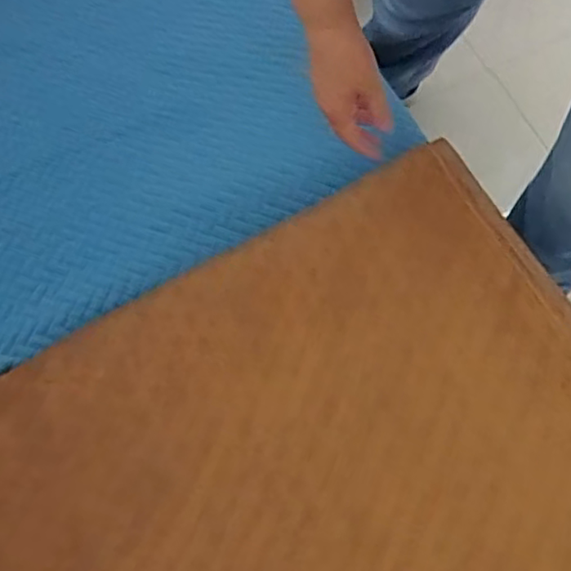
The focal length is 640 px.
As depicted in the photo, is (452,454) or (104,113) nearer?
(452,454)

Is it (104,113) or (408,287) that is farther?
(104,113)

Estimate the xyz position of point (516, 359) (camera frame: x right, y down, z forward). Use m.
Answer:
(0.242, 0.077, 0.667)

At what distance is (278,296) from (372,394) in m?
0.150

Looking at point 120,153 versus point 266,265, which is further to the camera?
point 120,153

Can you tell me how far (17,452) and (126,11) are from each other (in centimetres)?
70.2

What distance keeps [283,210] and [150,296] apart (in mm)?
192

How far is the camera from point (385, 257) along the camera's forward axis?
72.4 cm

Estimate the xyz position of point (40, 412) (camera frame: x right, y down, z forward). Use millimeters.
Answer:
(-260, 133, 744)

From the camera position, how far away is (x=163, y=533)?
70.4 centimetres

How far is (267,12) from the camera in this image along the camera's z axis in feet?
3.177

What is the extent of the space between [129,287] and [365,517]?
38.6 cm

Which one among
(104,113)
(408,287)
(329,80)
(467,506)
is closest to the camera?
(329,80)

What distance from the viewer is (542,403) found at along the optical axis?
25.48 inches

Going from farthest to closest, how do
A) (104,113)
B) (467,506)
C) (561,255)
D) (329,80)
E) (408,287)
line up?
(104,113) > (561,255) > (408,287) > (467,506) > (329,80)

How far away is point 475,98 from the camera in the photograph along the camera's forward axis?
1.324m

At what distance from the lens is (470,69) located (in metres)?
1.320

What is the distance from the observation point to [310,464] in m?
0.690

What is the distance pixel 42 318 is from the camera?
0.827 m

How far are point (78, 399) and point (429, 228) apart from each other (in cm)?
42.7

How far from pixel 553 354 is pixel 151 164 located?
0.580 meters

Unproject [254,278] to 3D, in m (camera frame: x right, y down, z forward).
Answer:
(-0.034, -0.010, 0.744)

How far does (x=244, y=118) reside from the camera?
2.973 ft
